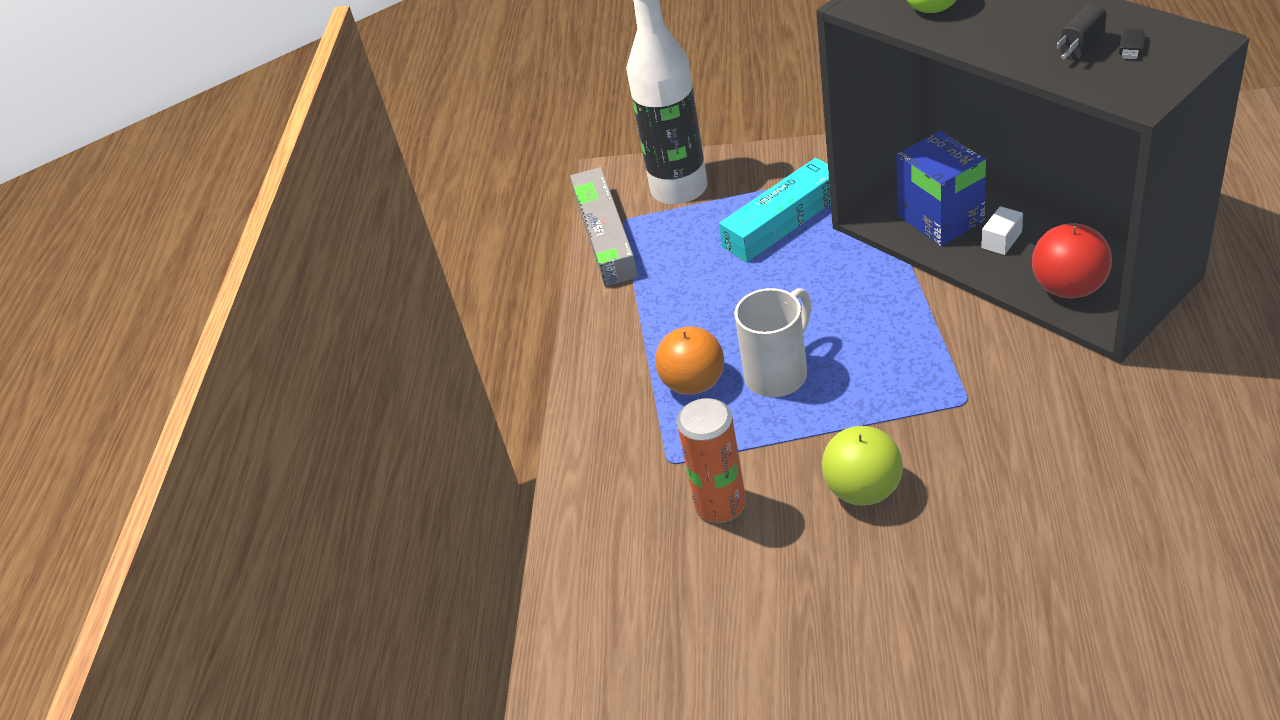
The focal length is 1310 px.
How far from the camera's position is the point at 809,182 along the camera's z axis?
63.40 inches

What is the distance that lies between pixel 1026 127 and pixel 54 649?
1788 millimetres

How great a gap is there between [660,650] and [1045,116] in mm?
744

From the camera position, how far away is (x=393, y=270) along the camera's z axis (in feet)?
5.721

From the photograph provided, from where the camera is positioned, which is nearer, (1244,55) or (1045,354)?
(1244,55)

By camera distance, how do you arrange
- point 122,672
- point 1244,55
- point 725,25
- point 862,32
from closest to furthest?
point 122,672 < point 1244,55 < point 862,32 < point 725,25

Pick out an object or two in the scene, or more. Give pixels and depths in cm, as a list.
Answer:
- box (777,211): 158.1 cm

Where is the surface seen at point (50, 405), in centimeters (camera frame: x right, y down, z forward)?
(-120.8, 9.3, 268.9)

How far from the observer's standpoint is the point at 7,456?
2.601 m

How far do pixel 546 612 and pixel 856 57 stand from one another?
699mm

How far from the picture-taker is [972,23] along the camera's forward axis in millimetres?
1330

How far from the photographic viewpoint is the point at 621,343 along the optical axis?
5.001ft

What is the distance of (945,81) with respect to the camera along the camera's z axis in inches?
61.34

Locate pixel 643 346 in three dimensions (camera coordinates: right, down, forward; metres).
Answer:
(0.004, -0.016, 1.515)

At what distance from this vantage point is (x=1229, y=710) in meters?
1.093

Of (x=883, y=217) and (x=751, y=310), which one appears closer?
(x=751, y=310)

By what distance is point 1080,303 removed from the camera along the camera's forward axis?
4.706 ft

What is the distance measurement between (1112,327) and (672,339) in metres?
0.470
